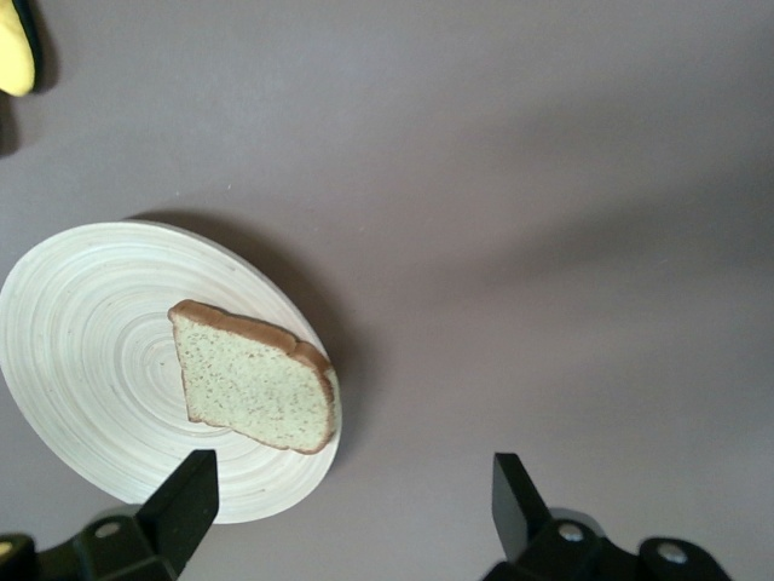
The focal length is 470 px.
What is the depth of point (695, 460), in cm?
39.1
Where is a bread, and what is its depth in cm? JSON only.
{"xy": [256, 381], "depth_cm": 36.0}
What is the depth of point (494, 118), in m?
0.308
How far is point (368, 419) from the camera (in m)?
0.422
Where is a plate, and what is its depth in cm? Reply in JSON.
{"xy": [90, 363], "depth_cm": 41.5}
